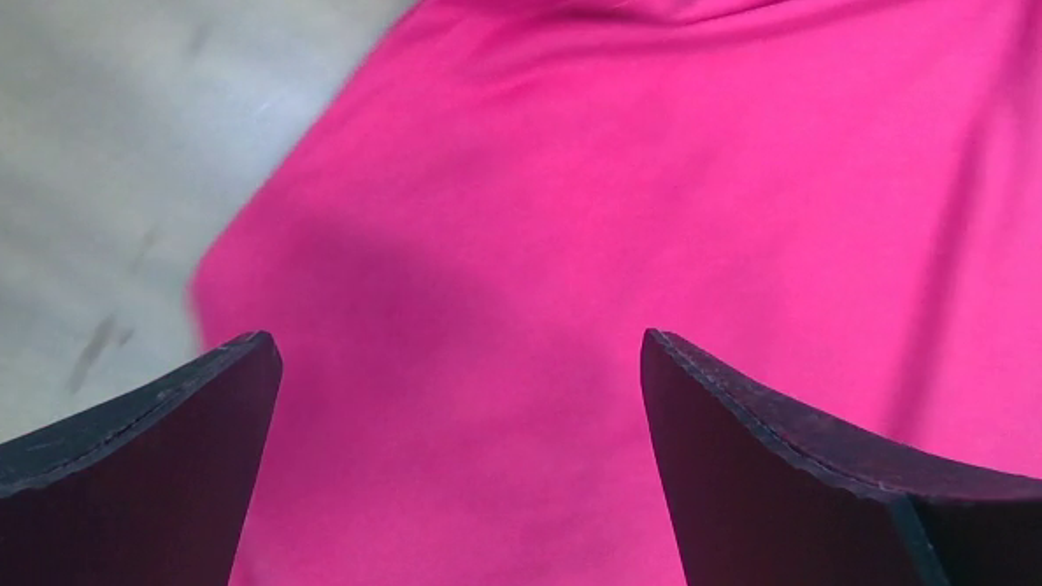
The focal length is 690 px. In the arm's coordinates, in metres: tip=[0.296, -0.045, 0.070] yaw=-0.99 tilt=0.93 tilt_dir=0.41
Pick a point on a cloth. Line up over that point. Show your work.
Cloth: at (735, 121)
Where the gripper would land: (424, 331)
Gap right in the image ≈ 0.100 m
Gap up in the image ≈ 0.066 m
Image right, in the arm's axes = (cos(yaw), sin(yaw)) = (cos(-0.99), sin(-0.99)) = (0.549, -0.836)
Image up, in the arm's axes = (-sin(yaw), cos(yaw)) = (0.836, 0.549)
Move = gap right · image right + gap up · image up = 0.100 · (0.549, -0.836) + 0.066 · (0.836, 0.549) = (0.110, -0.047) m
Goal = tip + move = (0.296, -0.045) + (0.110, -0.047) = (0.406, -0.092) m
Length of the move = √(0.110² + (-0.047)²) = 0.120 m
Lined up before moving (within 0.02 m)? 0.120 ≥ 0.02, so no
